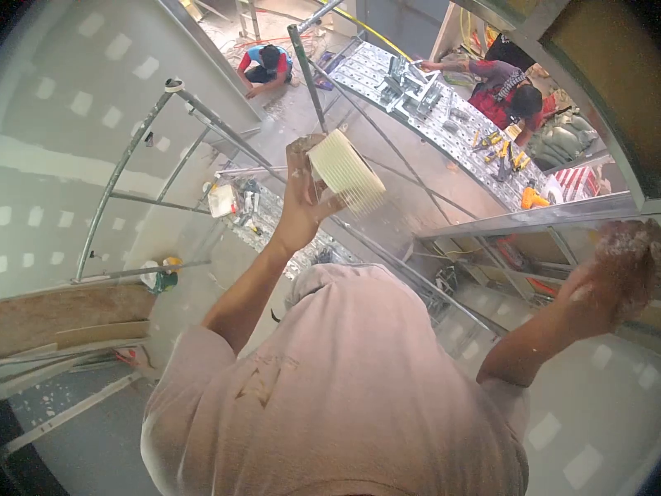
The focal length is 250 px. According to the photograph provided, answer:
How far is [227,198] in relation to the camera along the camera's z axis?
151.2 centimetres

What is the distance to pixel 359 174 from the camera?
304 millimetres

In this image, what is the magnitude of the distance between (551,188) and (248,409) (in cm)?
160.7

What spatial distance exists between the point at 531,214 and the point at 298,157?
3.569ft

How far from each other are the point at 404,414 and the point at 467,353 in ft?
4.912

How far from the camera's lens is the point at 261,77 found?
2.049 metres

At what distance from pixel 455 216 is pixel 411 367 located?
6.452 ft

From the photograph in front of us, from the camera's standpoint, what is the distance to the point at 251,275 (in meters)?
0.372

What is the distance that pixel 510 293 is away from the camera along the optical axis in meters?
1.153

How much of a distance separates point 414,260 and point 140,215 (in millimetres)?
2596

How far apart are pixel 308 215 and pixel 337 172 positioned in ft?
0.215

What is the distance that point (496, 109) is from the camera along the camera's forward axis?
112.1 cm

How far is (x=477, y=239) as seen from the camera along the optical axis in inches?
44.99

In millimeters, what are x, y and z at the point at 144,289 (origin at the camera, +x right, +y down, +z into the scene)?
(-2075, 450, 2246)

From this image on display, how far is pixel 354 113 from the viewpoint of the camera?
219.6 centimetres

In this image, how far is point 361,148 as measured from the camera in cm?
223.9

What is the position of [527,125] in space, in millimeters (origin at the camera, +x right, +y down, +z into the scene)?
(1236, -780, 1094)

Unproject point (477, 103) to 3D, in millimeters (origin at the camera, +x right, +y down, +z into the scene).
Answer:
(935, -925, 1221)
